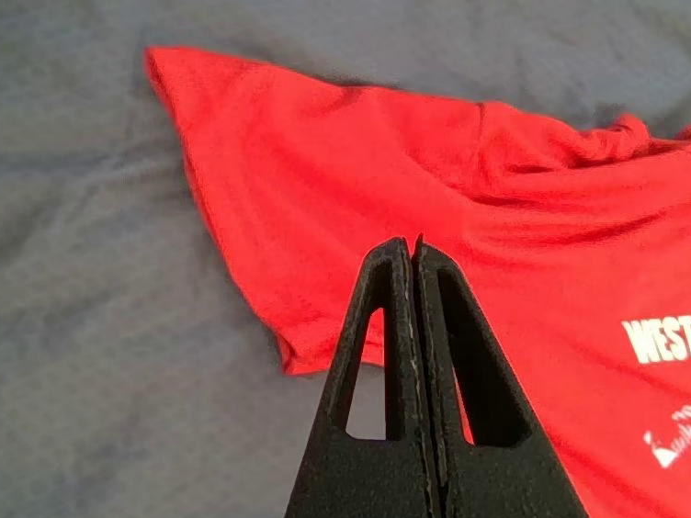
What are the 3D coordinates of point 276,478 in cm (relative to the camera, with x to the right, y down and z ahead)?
(-3.0, 9.5, 25.7)

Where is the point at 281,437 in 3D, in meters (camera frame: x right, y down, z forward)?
(-0.028, 0.078, 0.259)

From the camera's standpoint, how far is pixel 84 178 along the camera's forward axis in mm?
243

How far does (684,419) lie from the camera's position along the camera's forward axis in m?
0.347

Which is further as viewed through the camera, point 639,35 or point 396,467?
point 639,35

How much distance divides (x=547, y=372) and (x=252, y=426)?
15.7 cm

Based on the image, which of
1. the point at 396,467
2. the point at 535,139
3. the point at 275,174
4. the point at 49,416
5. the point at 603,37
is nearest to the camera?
the point at 396,467

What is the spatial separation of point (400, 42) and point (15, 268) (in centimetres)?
20.8

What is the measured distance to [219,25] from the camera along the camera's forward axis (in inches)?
10.78

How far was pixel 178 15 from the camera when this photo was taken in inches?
10.51

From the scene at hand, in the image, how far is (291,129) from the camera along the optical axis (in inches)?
10.52

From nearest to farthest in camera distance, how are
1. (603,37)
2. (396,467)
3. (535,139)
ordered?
(396,467)
(535,139)
(603,37)

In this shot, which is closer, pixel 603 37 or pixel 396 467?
pixel 396 467

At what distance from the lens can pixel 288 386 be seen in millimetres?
264

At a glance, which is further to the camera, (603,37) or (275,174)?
(603,37)

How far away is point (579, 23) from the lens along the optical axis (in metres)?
0.356

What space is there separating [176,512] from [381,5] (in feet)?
0.841

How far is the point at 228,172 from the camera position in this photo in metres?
0.254

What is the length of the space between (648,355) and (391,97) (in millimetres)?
207

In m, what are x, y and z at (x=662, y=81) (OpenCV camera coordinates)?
(0.198, -0.111, 0.373)

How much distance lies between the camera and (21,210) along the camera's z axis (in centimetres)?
23.6

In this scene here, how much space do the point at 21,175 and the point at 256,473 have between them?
0.505 feet

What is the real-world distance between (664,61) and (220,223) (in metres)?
0.303
